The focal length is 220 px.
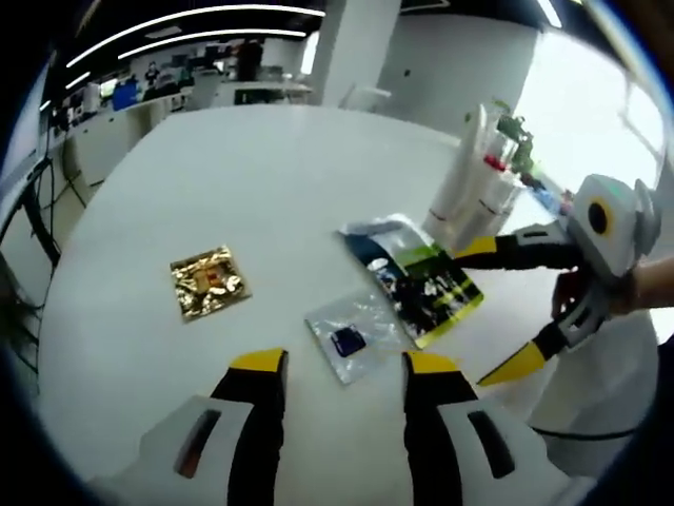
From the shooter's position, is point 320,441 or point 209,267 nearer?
point 320,441

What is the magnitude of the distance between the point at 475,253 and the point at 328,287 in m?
0.135

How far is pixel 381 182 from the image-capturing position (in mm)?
375

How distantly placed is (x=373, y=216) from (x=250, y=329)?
207 mm

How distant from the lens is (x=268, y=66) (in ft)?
8.477

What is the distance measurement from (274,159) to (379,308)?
316mm

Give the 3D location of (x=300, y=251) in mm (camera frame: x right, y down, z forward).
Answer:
(-41, -1, 222)

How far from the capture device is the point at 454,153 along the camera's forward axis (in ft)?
2.578

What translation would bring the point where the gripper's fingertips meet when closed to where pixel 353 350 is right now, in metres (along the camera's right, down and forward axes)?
(0.011, 0.025, 0.035)

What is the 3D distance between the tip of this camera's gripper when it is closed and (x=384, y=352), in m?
0.060

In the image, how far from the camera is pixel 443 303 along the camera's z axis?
0.679ft

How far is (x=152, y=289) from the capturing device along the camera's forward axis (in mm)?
149

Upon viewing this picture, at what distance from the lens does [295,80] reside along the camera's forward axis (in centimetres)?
329.9

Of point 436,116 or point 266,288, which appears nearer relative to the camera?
point 266,288

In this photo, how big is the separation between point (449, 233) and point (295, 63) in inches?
191.49

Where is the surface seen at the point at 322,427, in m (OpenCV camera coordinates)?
(-0.013, 0.115, 0.114)

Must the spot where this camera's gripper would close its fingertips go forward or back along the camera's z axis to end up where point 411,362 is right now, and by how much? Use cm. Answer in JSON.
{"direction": "back", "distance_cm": 3.4}

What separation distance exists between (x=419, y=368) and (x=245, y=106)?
0.996 m

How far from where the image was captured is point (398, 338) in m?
0.173

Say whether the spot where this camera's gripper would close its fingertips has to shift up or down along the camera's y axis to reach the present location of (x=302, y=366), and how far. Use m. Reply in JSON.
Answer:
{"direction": "down", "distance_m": 0.031}

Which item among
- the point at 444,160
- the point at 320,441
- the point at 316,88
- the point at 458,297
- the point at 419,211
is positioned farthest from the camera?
the point at 316,88

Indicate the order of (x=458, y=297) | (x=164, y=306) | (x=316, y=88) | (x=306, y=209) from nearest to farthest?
(x=164, y=306) → (x=458, y=297) → (x=306, y=209) → (x=316, y=88)

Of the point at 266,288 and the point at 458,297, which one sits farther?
the point at 458,297

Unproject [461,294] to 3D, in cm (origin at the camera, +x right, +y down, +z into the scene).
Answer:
(13.2, 4.7, 21.9)

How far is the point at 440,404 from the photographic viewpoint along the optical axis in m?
0.061

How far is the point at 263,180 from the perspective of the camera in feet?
1.002

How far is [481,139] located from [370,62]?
299.5cm
